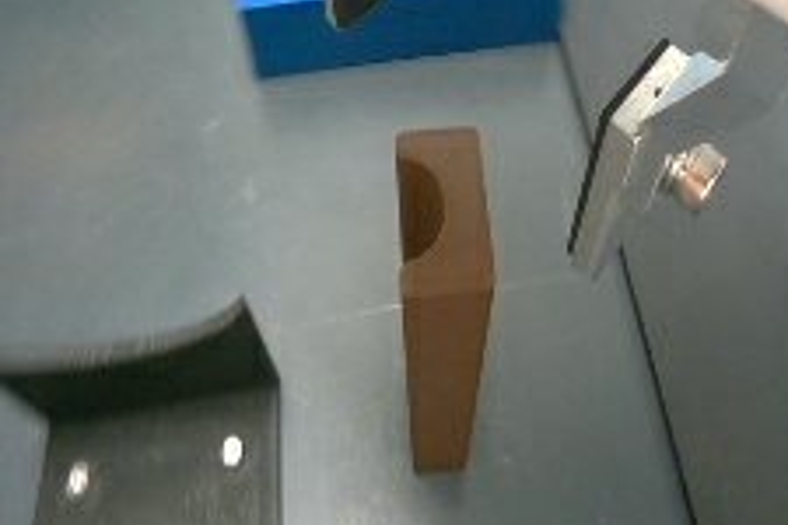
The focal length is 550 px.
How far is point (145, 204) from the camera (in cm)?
35.3
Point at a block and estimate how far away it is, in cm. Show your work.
Location: (446, 239)
Opposite edges: (404, 301), (492, 299)
Size in the image = √((492 − 404)² + (301 − 299)²) = 88 px
Real size ≈ 2.7 cm
Distance from the camera = focal length × real size ÷ size in the image = 550 × 2.7 ÷ 88 = 16.9 cm
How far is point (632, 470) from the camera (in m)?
0.286
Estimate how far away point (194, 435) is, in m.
0.284
